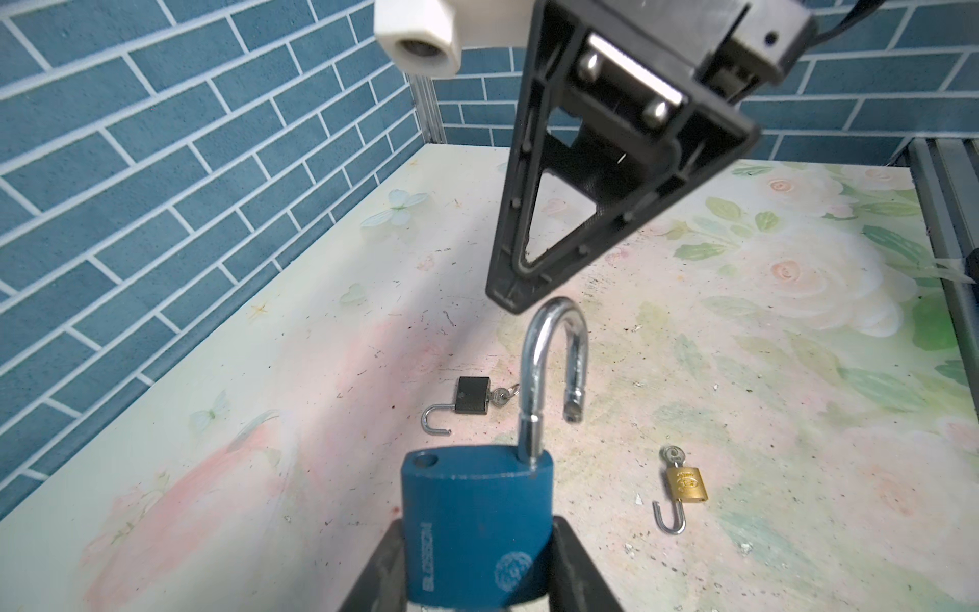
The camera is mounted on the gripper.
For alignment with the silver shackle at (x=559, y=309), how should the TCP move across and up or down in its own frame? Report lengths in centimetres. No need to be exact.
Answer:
Right by 2cm, up by 5cm.
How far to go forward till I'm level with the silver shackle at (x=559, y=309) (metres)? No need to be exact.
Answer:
0.02m.
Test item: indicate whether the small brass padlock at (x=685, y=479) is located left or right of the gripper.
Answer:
Right.
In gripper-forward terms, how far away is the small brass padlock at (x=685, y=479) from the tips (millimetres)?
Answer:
108mm.
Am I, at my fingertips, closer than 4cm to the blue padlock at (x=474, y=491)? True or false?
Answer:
True.
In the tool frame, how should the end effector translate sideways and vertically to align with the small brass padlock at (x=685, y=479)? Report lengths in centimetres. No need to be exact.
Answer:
Right by 15cm, down by 10cm.
